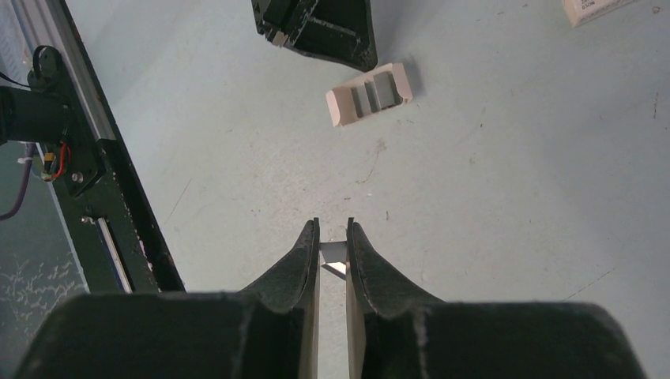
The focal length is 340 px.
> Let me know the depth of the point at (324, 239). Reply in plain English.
Approximately 30.1cm.
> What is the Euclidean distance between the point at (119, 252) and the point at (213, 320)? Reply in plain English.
My estimate is 46.4cm.
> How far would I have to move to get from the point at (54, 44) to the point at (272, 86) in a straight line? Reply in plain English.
I'd say 36.3cm.
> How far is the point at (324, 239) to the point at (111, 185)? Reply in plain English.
Around 29.5cm, point to point.
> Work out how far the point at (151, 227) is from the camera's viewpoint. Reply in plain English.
Maybe 40.7cm.
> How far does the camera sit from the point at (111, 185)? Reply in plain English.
Maybe 41.7cm.
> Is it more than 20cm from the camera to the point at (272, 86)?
yes
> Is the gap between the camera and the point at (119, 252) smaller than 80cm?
yes
